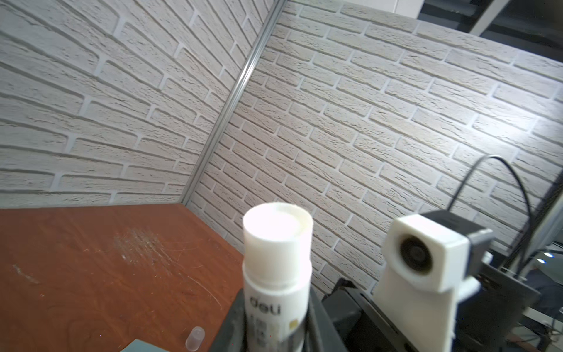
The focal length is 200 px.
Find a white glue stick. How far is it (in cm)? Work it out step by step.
Pixel: (278, 224)
Edge pixels: (243, 277), (310, 277)
Size in the image = 310 - 243 = 67 px
Real size: about 2.3 cm
Distance from the camera = focal length * real size / size in the image = 200 * 2.3 / 67 = 6.9 cm
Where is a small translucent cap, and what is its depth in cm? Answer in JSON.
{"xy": [196, 336], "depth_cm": 35.7}
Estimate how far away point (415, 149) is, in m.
0.622
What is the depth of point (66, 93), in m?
0.427
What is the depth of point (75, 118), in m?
0.459
